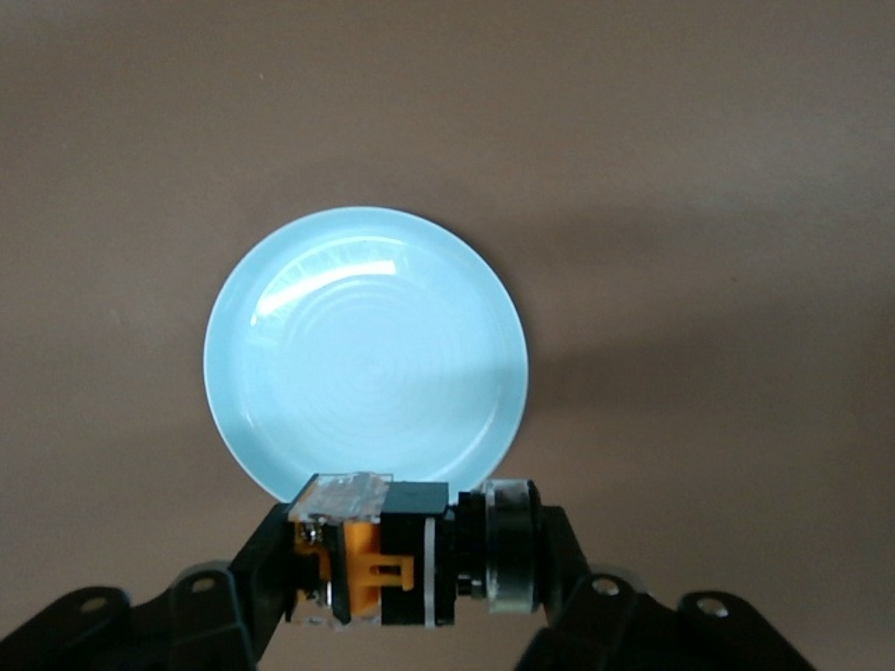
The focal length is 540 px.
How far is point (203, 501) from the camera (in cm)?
33.8
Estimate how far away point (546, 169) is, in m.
0.307
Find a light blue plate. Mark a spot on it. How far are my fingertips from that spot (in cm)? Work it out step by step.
Where the fingertips would meet: at (417, 546), depth ~ 16.4 cm
Light blue plate: at (365, 341), depth ~ 31.7 cm
Ahead = object depth - fingertip depth = 31.7 - 16.4 = 15.3 cm
Right of the fingertips ~ -4.0 cm
Down from the fingertips ~ -6.2 cm
Distance = sqrt(ahead**2 + right**2 + down**2) = sqrt(15.3**2 + (-4.0)**2 + (-6.2)**2) = 17.0 cm
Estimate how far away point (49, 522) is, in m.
0.342
